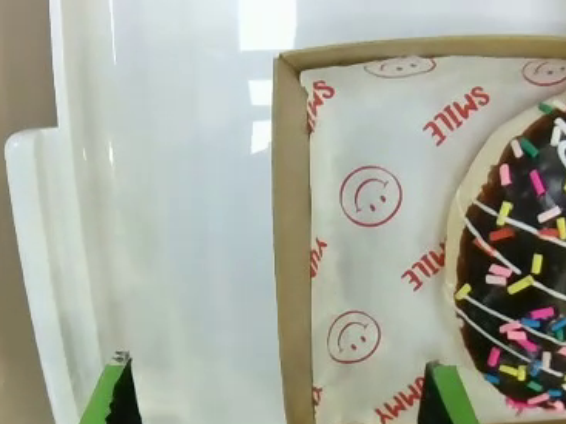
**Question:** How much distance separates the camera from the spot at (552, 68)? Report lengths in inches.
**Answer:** 5.6 inches.

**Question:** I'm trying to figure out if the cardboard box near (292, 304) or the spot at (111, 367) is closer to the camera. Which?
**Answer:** The spot at (111, 367).

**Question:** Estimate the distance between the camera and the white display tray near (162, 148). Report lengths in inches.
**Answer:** 6.2 inches.

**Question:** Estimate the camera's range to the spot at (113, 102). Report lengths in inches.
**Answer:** 6.0 inches.

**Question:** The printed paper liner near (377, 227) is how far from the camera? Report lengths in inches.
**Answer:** 6.4 inches.

